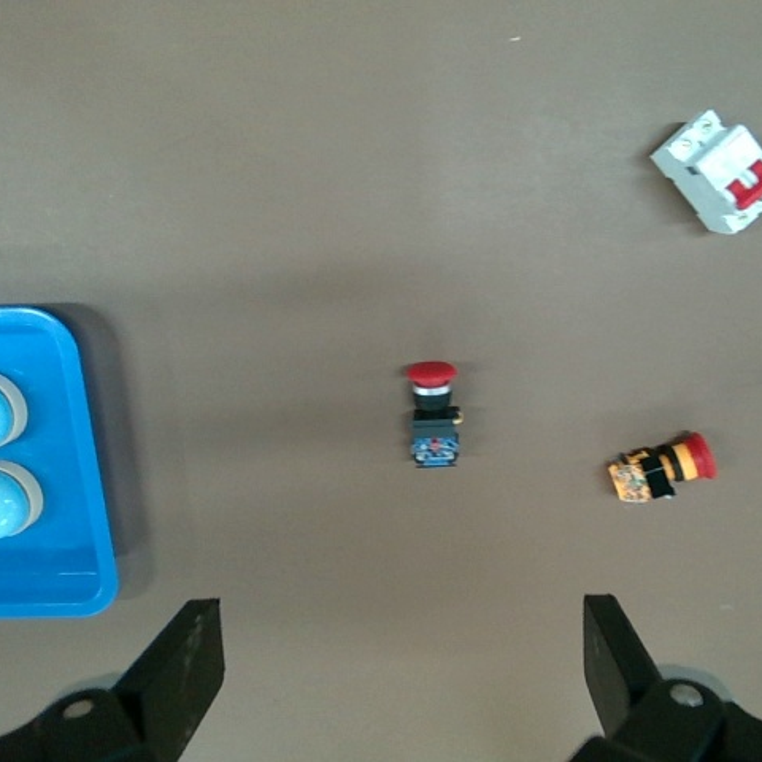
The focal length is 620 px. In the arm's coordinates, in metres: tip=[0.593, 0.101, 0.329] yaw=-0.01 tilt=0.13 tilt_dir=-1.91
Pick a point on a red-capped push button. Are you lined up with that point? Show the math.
Red-capped push button: pixel (435, 416)
Where the gripper would land: (442, 361)
Gap right in the picture ≈ -0.006 m
Gap up in the picture ≈ -0.040 m
Picture right, in the arm's axes = (cos(yaw), sin(yaw)) = (cos(-0.01), sin(-0.01)) = (1.000, -0.010)
Picture up, in the arm's axes = (-sin(yaw), cos(yaw)) = (0.010, 1.000)
Move = gap right × picture right + gap up × picture up = -0.006 × (1.000, -0.010) + (-0.040) × (0.010, 1.000) = (-0.006, -0.040) m
Goal = tip + move = (0.593, 0.101) + (-0.006, -0.040) = (0.587, 0.061) m
Length of the move = √((-0.006)² + (-0.040)²) = 0.040 m
Lined up (within 0.02 m)? 0.040 ≥ 0.02, so no
